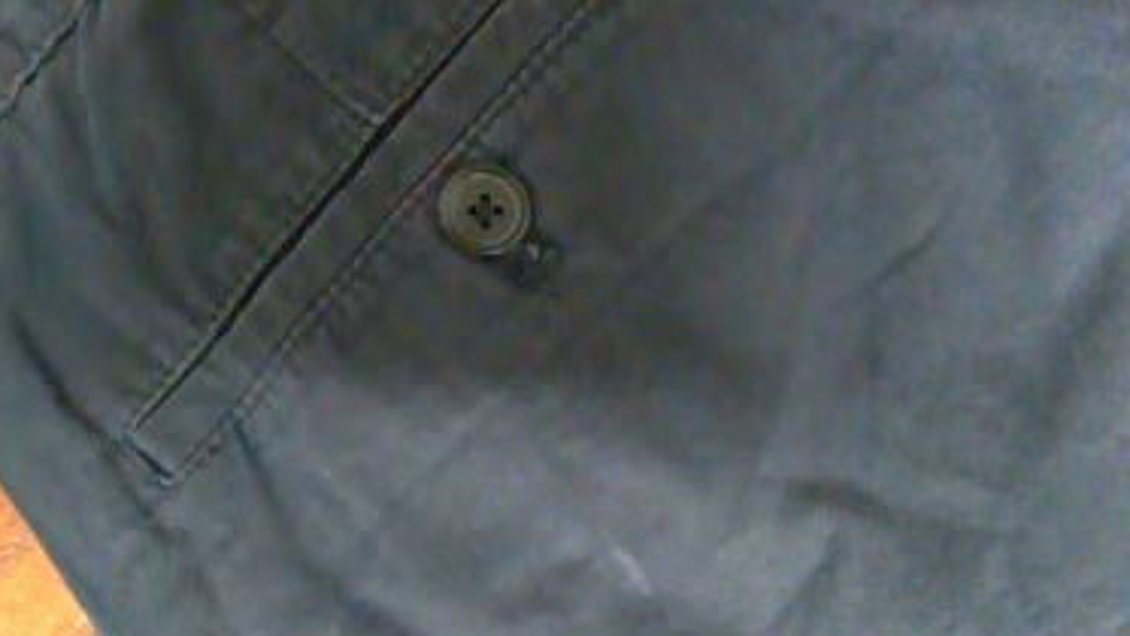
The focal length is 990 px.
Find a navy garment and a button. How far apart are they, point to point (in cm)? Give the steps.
Navy garment: pixel (580, 549), depth ≈ 16.6 cm
Button: pixel (486, 204), depth ≈ 16.4 cm
Offset in the image plane ≈ 6.0 cm
Depth offset = 16.6 - 16.4 = 0.2 cm
Total distance = sqrt(offset in the image plane^2 + depth offset^2) = sqrt(6.0^2 + 0.2^2) = 6.0 cm
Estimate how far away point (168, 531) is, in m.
0.175
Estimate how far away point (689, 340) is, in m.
0.162
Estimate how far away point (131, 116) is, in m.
0.168
